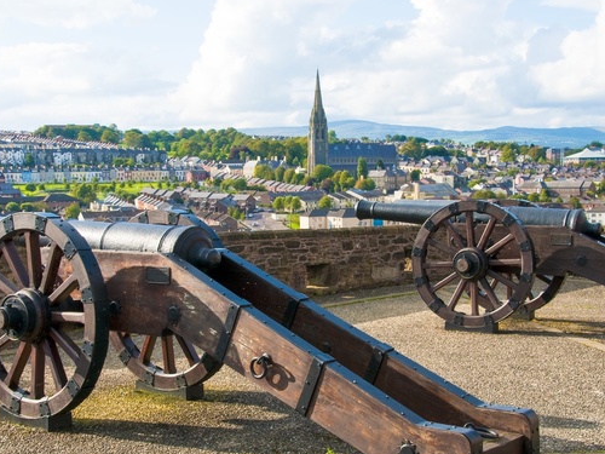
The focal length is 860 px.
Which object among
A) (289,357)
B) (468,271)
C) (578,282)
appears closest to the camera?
(289,357)

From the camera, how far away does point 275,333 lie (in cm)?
453

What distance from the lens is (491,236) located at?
28.9ft

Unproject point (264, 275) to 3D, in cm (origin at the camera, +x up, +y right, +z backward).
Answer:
(-31, -24, -545)

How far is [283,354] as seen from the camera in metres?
4.50

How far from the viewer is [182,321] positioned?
492cm

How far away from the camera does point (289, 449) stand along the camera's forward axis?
475 centimetres

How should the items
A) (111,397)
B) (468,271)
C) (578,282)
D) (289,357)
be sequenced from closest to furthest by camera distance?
1. (289,357)
2. (111,397)
3. (468,271)
4. (578,282)

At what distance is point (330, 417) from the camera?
171 inches

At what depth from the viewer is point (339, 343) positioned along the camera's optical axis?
505 cm

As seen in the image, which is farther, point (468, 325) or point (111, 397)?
point (468, 325)

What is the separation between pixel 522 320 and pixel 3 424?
5.84 meters

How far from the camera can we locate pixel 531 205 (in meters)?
9.45

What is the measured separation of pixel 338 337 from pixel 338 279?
20.2 feet

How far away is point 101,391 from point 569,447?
123 inches

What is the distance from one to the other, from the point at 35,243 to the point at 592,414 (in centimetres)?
366

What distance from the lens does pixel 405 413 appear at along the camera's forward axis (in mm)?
4128

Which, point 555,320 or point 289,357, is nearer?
point 289,357

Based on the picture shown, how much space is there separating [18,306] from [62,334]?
12.0 inches

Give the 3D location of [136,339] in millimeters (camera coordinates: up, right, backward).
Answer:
(-1023, -1512, -7823)

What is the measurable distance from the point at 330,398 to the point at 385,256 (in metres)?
7.51

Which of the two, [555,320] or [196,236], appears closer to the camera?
[196,236]

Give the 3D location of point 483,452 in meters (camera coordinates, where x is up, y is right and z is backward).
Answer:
(-1.07, 0.86, -4.10)
